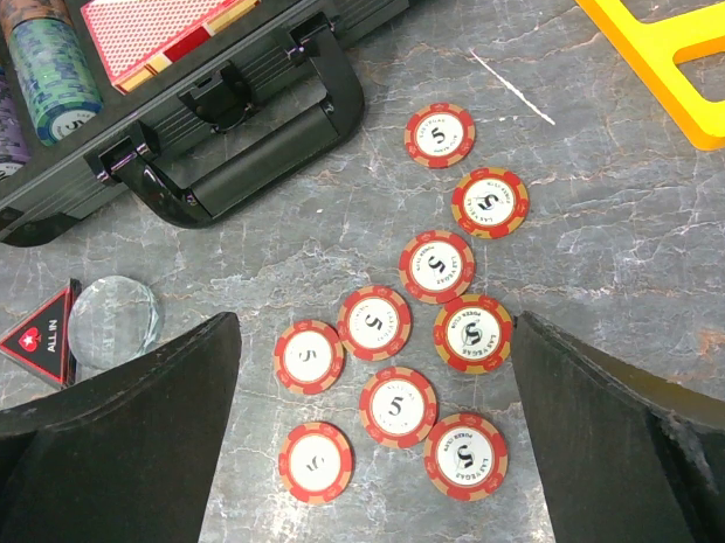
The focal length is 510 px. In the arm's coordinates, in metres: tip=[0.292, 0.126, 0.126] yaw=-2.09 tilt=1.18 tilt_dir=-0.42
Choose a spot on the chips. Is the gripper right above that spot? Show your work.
Chips: at (396, 403)
Spot straight below the gripper: (428, 358)
Error right in the image ≈ -0.016 m
Error up in the image ≈ -0.022 m
Image right, in the arm's axes = (cos(yaw), sin(yaw)) = (cos(-2.09), sin(-2.09)) = (-0.496, -0.868)
Image up, in the arm's axes = (-sin(yaw), cos(yaw)) = (0.868, -0.496)
Move = error right × image right + error up × image up = -0.016 × (-0.496, -0.868) + (-0.022) × (0.868, -0.496) = (-0.011, 0.025) m
Goal = tip + move = (0.292, 0.126) + (-0.011, 0.025) = (0.281, 0.151) m
Distance to move = √((-0.011)² + 0.025²) = 0.027 m
Lined up (within 0.02 m)? 0.027 ≥ 0.02, so no
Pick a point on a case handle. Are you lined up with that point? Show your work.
Case handle: at (262, 157)
Spot straight below the gripper: (428, 358)
Error right in the image ≈ -0.088 m
Error up in the image ≈ 0.111 m
Image right, in the arm's axes = (cos(yaw), sin(yaw)) = (cos(-2.09), sin(-2.09)) = (-0.496, -0.868)
Image up, in the arm's axes = (-sin(yaw), cos(yaw)) = (0.868, -0.496)
Move = error right × image right + error up × image up = -0.088 × (-0.496, -0.868) + 0.111 × (0.868, -0.496) = (0.140, 0.021) m
Goal = tip + move = (0.292, 0.126) + (0.140, 0.021) = (0.432, 0.147) m
Distance to move = √(0.140² + 0.021²) = 0.142 m
Lined up (within 0.02 m)? 0.142 ≥ 0.02, so no
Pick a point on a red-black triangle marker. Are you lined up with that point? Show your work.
Red-black triangle marker: at (39, 333)
Spot straight below the gripper: (428, 358)
Error right in the image ≈ -0.241 m
Error up in the image ≈ 0.018 m
Image right, in the arm's axes = (cos(yaw), sin(yaw)) = (cos(-2.09), sin(-2.09)) = (-0.496, -0.868)
Image up, in the arm's axes = (-sin(yaw), cos(yaw)) = (0.868, -0.496)
Move = error right × image right + error up × image up = -0.241 × (-0.496, -0.868) + 0.018 × (0.868, -0.496) = (0.135, 0.200) m
Goal = tip + move = (0.292, 0.126) + (0.135, 0.200) = (0.427, 0.326) m
Distance to move = √(0.135² + 0.200²) = 0.241 m
Lined up (within 0.02 m)? 0.241 ≥ 0.02, so no
